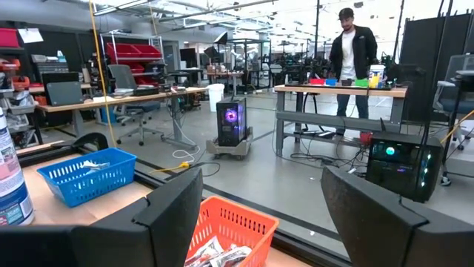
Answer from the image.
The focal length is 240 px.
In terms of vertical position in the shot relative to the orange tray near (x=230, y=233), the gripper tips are further up.
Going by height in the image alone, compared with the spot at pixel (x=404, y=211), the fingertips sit higher.
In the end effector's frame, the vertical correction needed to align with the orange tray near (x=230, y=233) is 197 millimetres down.
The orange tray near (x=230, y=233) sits 264 millimetres from the gripper's fingertips.
